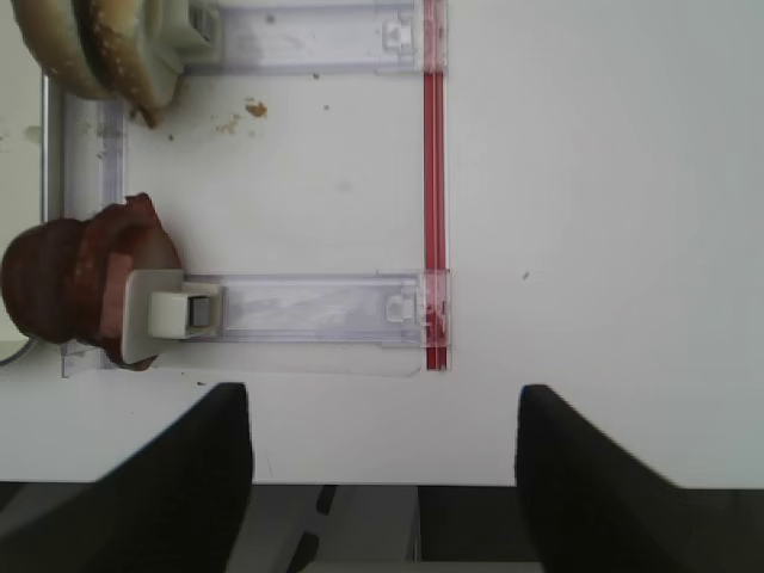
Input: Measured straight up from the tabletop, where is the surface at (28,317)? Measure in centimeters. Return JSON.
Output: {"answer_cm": 6.4}
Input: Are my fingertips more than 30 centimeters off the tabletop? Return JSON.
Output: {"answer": false}
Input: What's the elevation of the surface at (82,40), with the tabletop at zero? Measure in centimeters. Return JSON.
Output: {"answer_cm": 8.0}
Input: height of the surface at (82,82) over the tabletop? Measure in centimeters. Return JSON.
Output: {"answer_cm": 6.5}
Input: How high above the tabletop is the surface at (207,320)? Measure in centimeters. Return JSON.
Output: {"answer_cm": 1.8}
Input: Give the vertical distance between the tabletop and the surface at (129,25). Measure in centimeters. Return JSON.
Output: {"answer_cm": 8.1}
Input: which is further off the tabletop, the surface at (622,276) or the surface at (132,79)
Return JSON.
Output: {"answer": "surface at (132,79)"}
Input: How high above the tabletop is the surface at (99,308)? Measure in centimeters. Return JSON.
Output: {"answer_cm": 6.2}
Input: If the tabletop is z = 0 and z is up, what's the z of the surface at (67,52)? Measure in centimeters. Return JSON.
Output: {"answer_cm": 8.1}
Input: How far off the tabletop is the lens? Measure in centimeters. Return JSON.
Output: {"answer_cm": 29.1}
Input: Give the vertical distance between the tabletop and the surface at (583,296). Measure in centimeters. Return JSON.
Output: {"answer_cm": 0.0}
